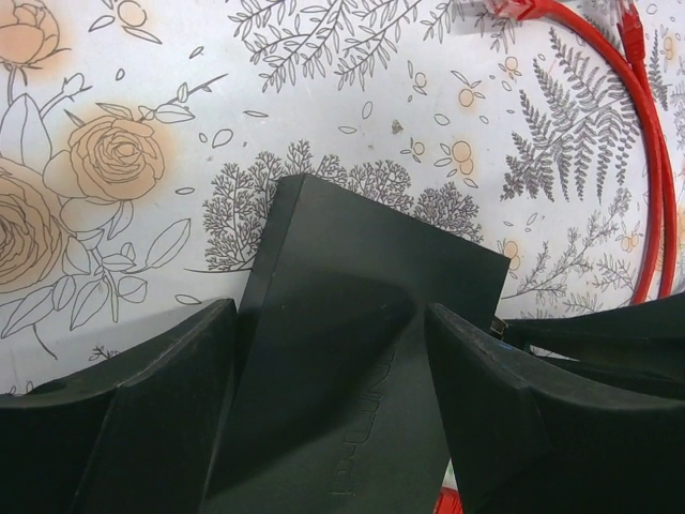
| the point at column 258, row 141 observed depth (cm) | 15 |
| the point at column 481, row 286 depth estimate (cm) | 17 |
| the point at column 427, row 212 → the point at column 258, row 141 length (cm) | 8 |
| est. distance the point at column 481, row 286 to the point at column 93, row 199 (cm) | 14 |
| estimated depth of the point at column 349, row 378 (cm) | 15 |
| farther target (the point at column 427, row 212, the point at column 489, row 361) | point at column 427, row 212 |
